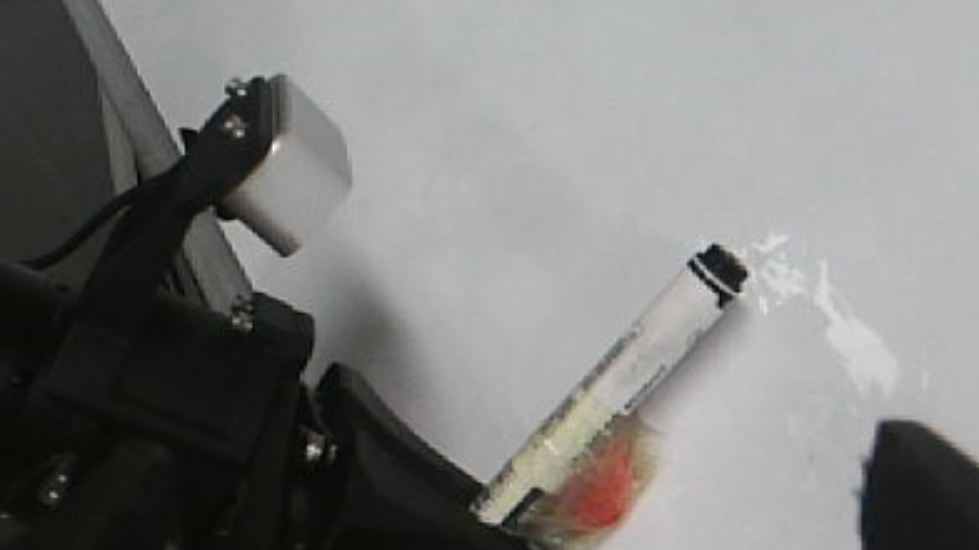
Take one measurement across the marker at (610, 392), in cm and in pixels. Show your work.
Physical size ≈ 9.5 cm
Endpoints: (493, 523), (732, 258)
Size in the image = √((732 − 493)² + (523 − 258)²) = 357 px
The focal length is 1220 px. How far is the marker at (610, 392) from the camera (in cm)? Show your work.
Distance from the camera = focal length × physical size / size in the image = 1220 × 9.5 / 357 = 32.5 cm
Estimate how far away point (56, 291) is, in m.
0.301
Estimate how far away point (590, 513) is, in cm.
32.6
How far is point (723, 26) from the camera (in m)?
0.374
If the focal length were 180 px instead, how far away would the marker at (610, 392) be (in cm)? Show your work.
Distance from the camera = focal length × physical size / size in the image = 180 × 9.5 / 357 = 4.8 cm
